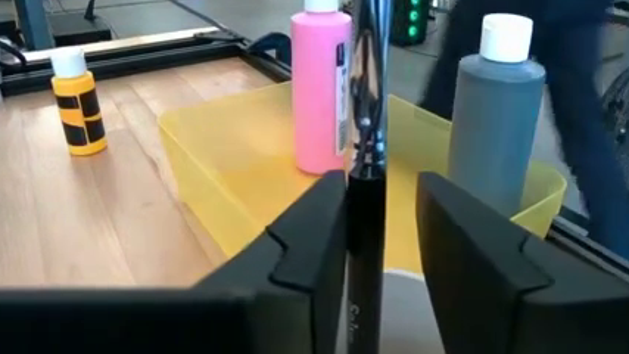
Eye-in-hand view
**How much space is there between your fingertips and the pink bottle near x=321, y=25? [centimetres] Return JSON.**
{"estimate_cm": 25.1}

**Please report the distance between the fingertips and the small yellow paint bottle near x=72, y=81. [centimetres] Return JSON.**
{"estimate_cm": 40.2}

**Are the jaws nearer the yellow tray near x=227, y=136 or the grey bottle near x=498, y=93? Return JSON.**
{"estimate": "grey bottle"}

